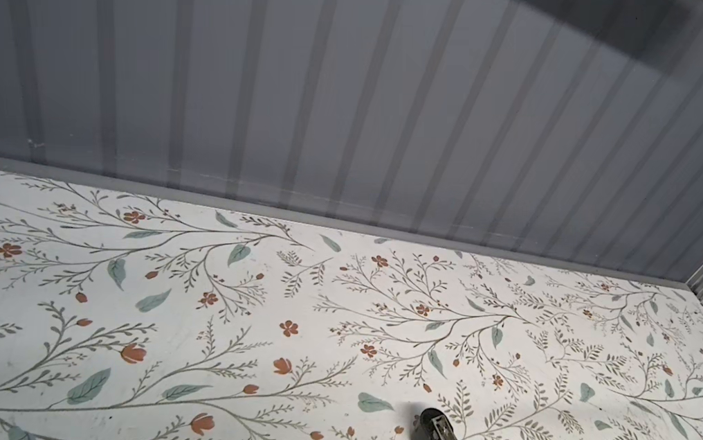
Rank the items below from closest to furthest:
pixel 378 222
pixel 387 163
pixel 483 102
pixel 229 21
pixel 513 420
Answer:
pixel 513 420 < pixel 229 21 < pixel 483 102 < pixel 387 163 < pixel 378 222

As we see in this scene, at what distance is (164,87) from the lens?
1.651 feet

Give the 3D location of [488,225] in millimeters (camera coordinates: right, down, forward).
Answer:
(197, 8, 646)

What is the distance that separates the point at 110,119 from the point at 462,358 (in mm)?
404

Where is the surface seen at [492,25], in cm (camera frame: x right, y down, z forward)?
(14.8, -18.4, 48.8)

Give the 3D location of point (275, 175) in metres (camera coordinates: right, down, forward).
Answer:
(-0.080, -0.042, 0.570)

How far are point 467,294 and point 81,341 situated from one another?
367 mm

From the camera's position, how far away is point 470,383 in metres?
0.435

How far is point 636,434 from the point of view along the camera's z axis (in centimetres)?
43.8

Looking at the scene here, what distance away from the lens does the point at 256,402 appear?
0.368 m

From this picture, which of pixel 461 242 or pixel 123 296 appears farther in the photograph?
pixel 461 242

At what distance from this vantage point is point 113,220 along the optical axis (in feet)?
1.557

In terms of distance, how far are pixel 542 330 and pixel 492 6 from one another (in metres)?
0.339

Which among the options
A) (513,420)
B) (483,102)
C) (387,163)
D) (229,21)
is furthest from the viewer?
(387,163)

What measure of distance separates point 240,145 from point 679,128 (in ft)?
1.839

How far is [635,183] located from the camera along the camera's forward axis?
62.9cm

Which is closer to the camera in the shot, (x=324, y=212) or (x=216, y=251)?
(x=216, y=251)

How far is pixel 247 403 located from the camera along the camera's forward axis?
36.6 centimetres

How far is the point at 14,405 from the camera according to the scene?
0.330 metres

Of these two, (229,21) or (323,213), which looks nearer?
(229,21)

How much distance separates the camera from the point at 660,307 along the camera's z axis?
652mm

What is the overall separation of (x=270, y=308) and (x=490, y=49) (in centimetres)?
33.4

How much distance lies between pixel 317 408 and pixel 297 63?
308 millimetres
